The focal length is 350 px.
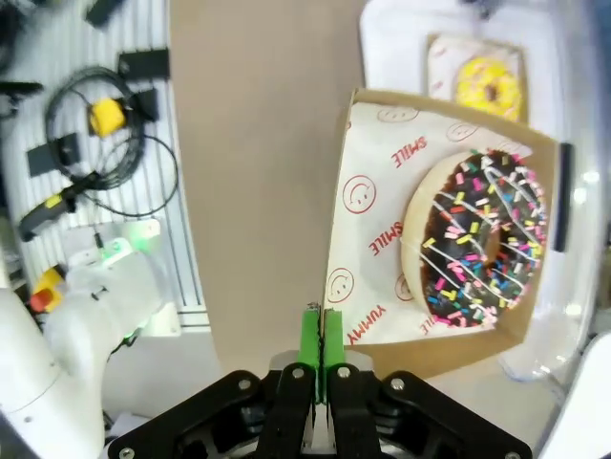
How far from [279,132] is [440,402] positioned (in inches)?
14.76

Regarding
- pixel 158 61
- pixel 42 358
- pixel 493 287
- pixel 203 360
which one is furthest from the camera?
pixel 203 360

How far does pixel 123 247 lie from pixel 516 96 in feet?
2.18

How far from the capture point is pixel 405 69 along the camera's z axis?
37.9 cm

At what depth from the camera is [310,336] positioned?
123 millimetres

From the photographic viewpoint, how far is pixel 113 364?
1544 millimetres

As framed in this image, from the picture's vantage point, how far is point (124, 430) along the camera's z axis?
1553 mm

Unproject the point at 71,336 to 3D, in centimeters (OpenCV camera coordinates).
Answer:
(-31.4, 13.1, 37.4)

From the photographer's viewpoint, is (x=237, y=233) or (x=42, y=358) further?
(x=237, y=233)

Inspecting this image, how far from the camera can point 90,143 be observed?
0.54m

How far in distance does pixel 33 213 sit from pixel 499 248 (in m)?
0.75

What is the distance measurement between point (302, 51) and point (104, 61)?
402 mm

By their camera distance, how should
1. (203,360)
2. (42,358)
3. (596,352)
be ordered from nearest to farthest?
1. (42,358)
2. (596,352)
3. (203,360)

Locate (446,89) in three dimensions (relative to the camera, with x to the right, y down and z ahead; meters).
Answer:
(0.175, -0.186, 0.384)

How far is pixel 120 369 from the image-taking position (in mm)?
1552

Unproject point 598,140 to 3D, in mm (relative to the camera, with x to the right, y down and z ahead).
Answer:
(435, -145, 369)

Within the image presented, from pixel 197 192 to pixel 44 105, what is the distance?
17.90 inches

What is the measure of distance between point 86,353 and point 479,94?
1.967 ft

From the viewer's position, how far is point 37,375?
0.896 ft

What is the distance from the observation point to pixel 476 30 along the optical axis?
34.3 cm

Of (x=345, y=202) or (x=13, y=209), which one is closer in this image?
(x=345, y=202)

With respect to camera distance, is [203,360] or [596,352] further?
[203,360]

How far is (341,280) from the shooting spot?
0.550ft
